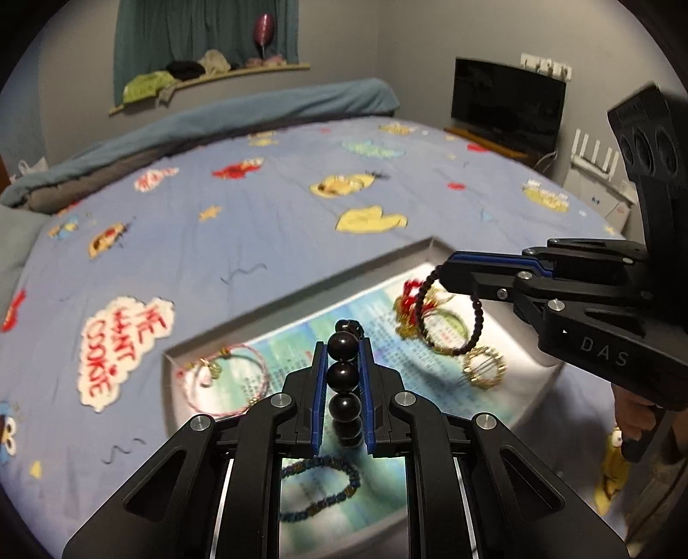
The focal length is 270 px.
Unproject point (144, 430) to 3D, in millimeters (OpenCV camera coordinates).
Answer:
(-172, 126, 152)

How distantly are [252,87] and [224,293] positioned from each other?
206.7cm

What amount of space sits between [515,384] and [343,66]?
2501 mm

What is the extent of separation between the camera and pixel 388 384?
88 mm

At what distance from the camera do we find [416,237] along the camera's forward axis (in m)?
0.330

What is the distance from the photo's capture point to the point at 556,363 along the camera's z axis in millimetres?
169

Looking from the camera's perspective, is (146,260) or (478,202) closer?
(146,260)

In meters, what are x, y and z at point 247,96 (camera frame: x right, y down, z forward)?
(-0.386, -0.748, 0.808)

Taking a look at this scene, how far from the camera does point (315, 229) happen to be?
0.352 meters

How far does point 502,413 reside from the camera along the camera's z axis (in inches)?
6.54

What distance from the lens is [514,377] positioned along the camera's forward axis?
0.187 metres

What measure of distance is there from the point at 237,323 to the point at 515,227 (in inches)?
16.23

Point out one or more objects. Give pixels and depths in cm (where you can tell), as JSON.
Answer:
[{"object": "gold ring bracelet", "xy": [484, 368]}, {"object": "TV", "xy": [508, 103], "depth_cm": 98.0}, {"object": "blue cartoon-print bedspread", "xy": [215, 241], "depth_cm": 34.2}, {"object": "pink cord bracelet", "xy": [224, 383]}, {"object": "grey tray", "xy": [301, 297], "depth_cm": 22.9}, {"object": "blue bead bracelet", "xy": [320, 486]}]

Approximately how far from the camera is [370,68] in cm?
181.2

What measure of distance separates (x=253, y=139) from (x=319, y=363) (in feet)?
2.897

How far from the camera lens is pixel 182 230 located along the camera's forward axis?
369 millimetres

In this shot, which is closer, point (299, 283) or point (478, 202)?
point (299, 283)

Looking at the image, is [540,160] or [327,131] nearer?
[327,131]
